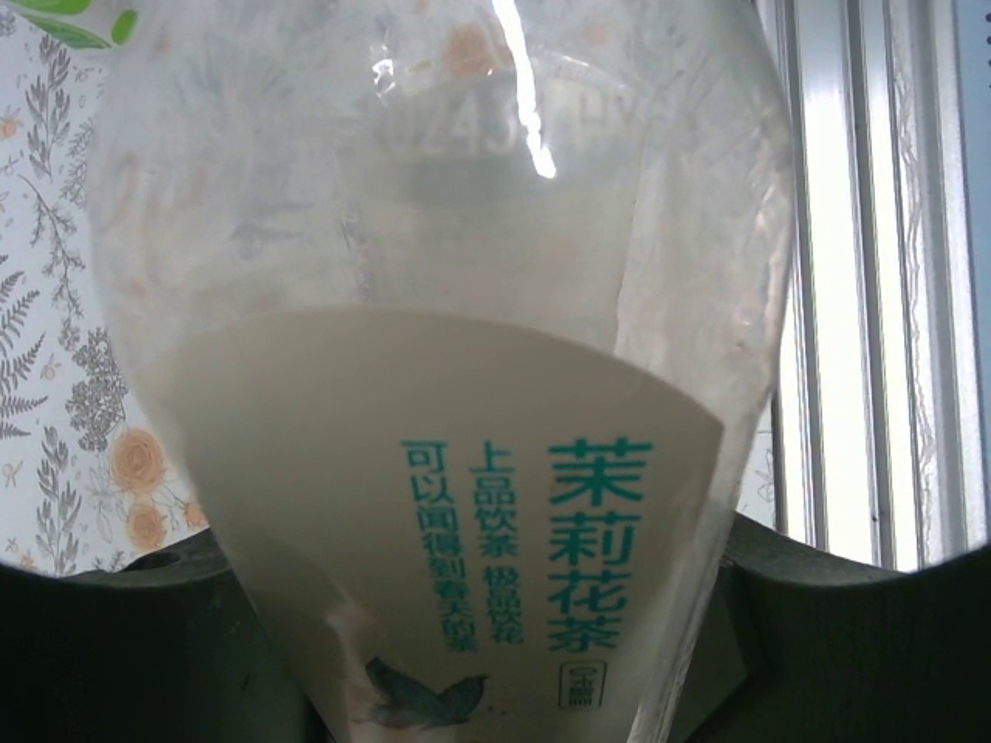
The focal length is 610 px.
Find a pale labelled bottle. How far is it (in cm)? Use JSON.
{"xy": [552, 158], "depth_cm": 30.8}
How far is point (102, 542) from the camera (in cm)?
39.0
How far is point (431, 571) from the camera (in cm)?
8.2
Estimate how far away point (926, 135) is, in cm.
29.4
